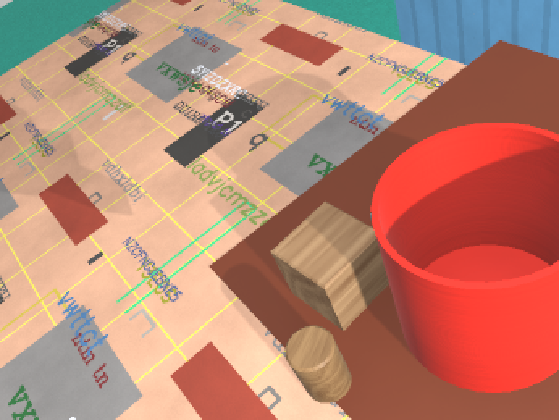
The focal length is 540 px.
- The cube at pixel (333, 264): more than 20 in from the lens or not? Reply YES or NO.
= NO
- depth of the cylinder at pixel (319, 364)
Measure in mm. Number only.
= 238
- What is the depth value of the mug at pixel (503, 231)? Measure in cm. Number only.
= 28.0
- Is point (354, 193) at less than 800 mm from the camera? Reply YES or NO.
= YES
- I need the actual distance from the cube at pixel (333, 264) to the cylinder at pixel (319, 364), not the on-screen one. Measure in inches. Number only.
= 2.1
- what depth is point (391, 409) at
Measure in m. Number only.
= 0.251
